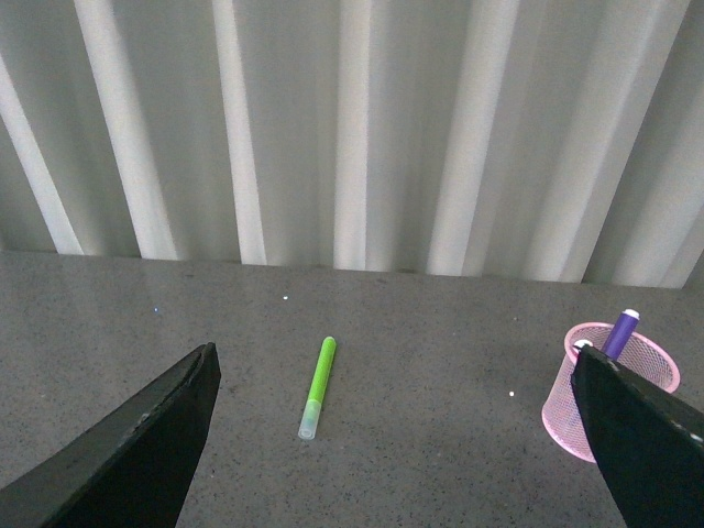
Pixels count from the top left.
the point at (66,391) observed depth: 18 in.
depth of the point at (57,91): 22 in.
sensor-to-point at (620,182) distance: 24 in.
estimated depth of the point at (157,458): 3 in.
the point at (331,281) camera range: 25 in.
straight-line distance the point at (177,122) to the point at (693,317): 30 in.
